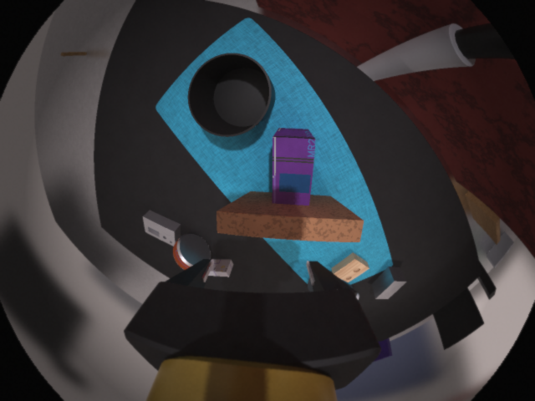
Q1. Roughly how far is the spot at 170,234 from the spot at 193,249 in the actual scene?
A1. About 3 in

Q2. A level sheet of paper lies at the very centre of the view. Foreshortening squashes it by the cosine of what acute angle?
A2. About 31°

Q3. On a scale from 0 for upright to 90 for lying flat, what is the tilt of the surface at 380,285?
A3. About 0°

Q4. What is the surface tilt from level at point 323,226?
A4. About 19°

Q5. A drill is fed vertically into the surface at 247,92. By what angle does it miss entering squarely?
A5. About 0°

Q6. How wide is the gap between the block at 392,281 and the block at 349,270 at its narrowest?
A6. About 3 in

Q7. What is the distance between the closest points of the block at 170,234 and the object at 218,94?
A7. About 10 in

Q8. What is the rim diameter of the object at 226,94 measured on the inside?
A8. About 4 in

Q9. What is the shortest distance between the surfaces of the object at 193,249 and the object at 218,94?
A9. About 10 in

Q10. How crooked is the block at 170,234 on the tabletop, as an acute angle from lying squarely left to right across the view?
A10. About 18°

